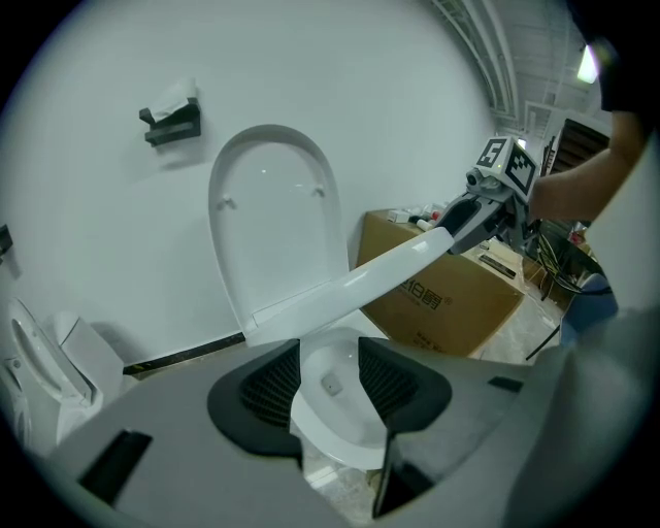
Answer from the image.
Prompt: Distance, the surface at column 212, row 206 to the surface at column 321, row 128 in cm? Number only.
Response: 52.6

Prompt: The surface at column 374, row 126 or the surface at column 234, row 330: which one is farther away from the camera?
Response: surface at column 234, row 330

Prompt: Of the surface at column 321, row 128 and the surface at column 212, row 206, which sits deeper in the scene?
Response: surface at column 321, row 128

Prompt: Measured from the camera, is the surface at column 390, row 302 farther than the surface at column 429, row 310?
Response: Yes.

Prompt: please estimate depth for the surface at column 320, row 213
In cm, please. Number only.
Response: 48.5

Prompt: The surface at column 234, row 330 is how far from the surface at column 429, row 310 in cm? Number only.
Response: 103.8

